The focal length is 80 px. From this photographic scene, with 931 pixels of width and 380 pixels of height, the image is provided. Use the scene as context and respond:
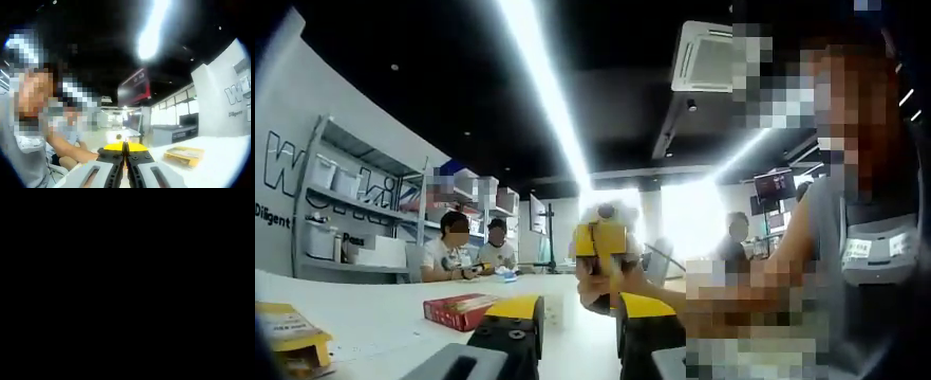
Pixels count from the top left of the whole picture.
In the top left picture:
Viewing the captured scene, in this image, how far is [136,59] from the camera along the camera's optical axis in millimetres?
2029

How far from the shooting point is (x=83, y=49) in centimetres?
161.1

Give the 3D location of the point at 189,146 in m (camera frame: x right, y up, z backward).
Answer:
(0.542, -0.381, -0.471)

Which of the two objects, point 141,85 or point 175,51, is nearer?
point 141,85

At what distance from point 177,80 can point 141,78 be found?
2.796 metres

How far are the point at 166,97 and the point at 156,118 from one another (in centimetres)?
171.5

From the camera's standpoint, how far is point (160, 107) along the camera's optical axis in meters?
5.078

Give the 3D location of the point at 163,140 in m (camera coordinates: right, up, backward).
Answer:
(1.066, -1.131, -2.008)

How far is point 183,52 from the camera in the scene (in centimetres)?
155.1

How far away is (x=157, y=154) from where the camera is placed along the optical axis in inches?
18.17

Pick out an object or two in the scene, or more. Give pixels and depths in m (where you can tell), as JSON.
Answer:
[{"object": "box", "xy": [184, 155], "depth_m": 0.265}, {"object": "bench", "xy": [219, 157]}]

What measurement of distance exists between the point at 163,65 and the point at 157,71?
34.6cm

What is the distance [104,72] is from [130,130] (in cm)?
225.1

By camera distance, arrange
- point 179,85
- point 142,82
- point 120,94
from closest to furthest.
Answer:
point 142,82, point 120,94, point 179,85

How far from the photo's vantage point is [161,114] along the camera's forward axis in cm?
483.7

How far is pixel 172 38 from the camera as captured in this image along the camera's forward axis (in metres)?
1.257

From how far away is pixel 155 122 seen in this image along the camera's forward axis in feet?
16.900

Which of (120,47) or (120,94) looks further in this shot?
(120,47)
